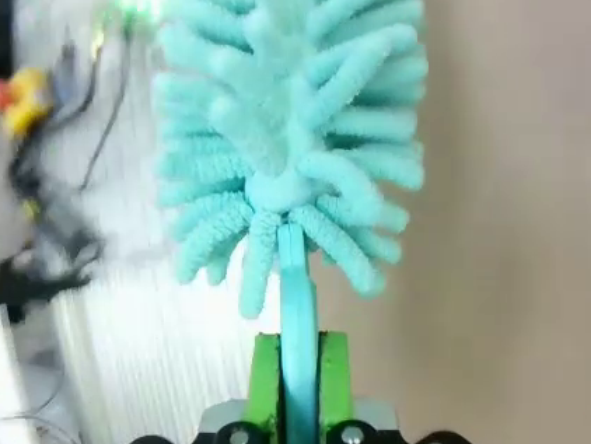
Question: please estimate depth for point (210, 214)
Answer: Approx. 0.128 m

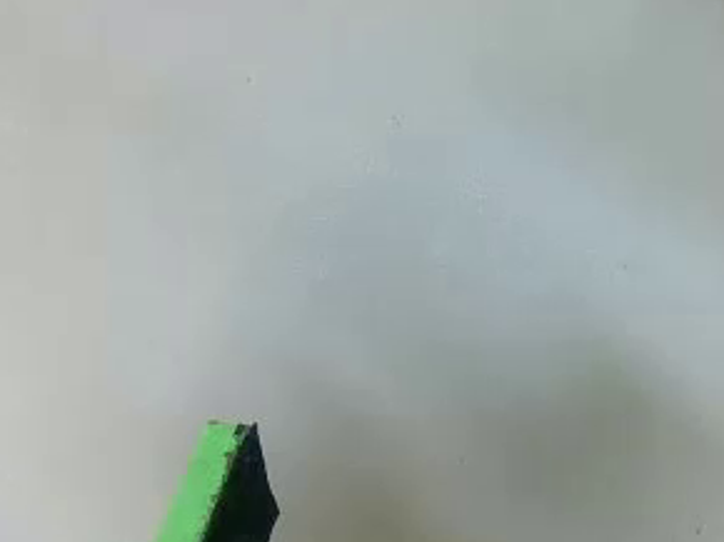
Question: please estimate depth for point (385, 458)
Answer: Approx. 0.248 m

